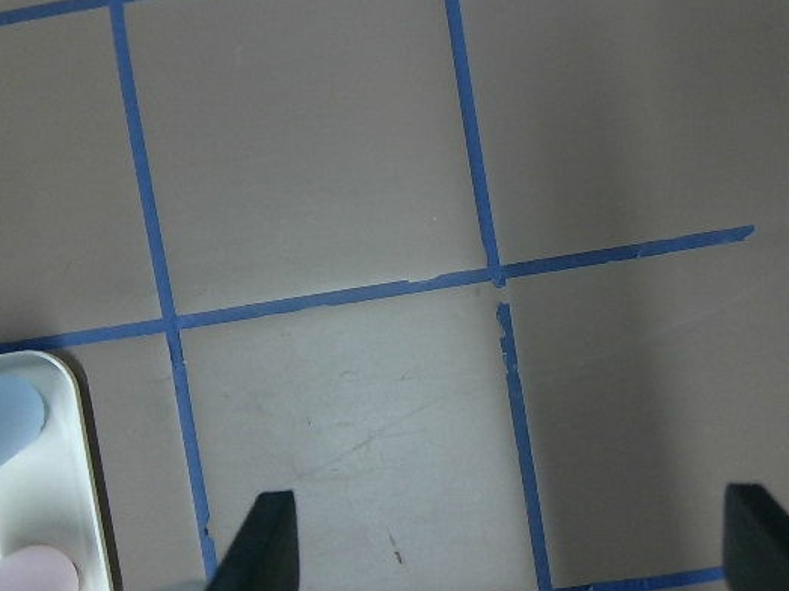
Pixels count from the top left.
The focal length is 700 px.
Measured at the fingertips, my distance to the IKEA cup near [3, 406] is 17.2 inches.
